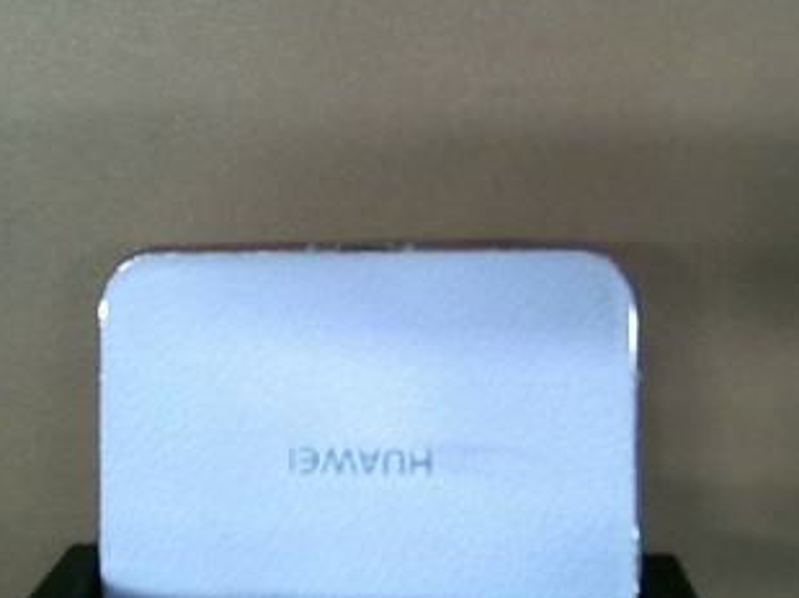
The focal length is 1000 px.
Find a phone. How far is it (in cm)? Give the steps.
Position in the image: (372, 447)
Opposite edges: (101, 543), (637, 543)
Span in pixels = 637 - 101 = 536 px
True span ≈ 7.4 cm
Distance = focal length * true span / span in pixels = 1000 * 7.4 / 536 = 13.8 cm
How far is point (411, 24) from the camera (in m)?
0.148
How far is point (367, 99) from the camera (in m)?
0.150
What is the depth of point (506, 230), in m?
0.152
